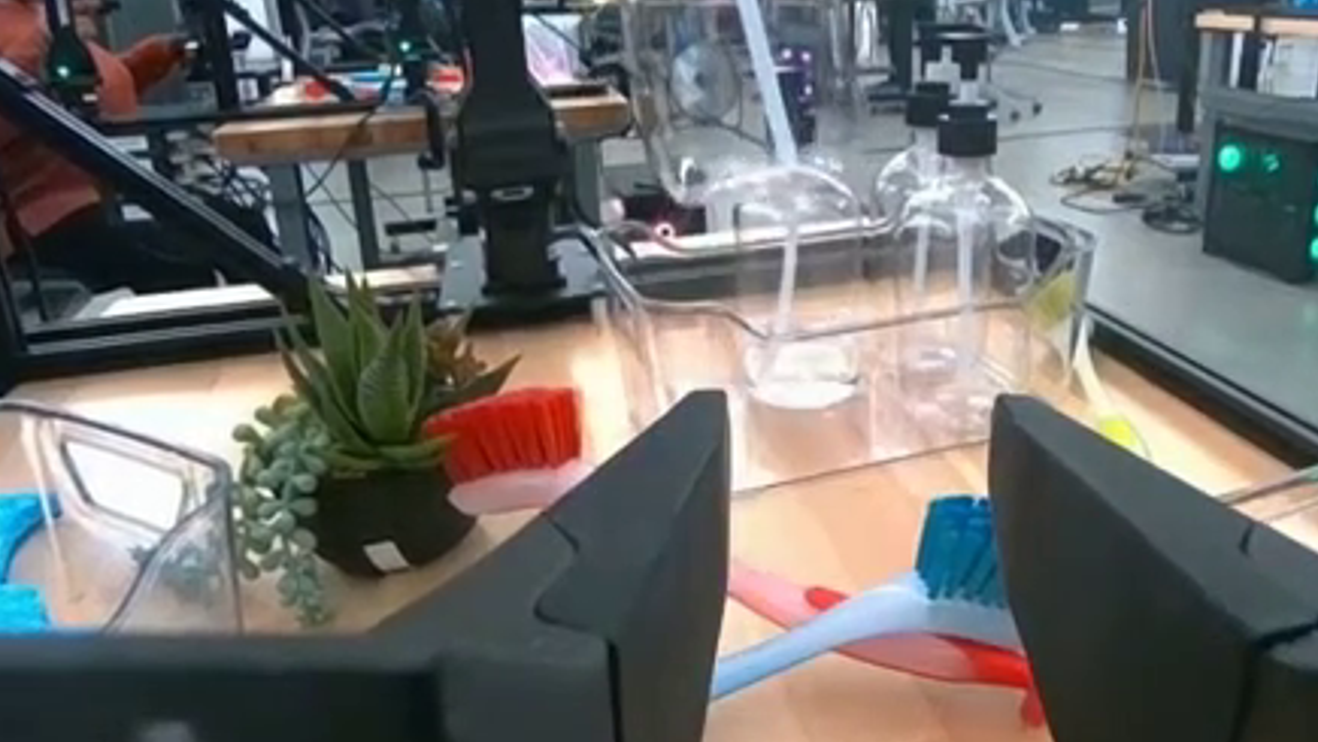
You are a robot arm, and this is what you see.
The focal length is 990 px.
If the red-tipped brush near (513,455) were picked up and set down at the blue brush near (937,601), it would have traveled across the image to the right.
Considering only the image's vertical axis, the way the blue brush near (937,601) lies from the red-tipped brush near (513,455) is down.
